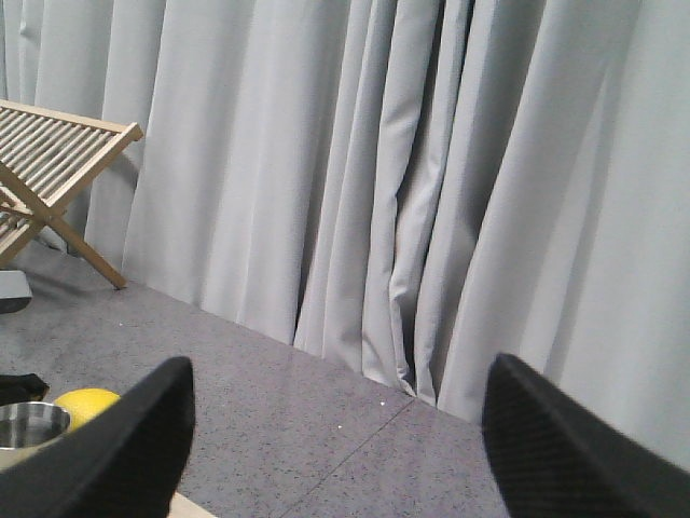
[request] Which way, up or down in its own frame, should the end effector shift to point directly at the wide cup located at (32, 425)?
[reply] down
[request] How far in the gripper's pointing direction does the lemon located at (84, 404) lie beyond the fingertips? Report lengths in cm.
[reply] 24.6 cm
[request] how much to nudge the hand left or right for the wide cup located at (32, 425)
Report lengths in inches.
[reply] left by 8.1 in
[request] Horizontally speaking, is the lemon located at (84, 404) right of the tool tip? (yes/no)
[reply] no
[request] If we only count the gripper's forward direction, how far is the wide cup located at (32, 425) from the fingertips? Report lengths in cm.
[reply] 19.2 cm
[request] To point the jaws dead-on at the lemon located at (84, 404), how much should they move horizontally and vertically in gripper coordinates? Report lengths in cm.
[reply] left by 20.0 cm; down by 18.6 cm
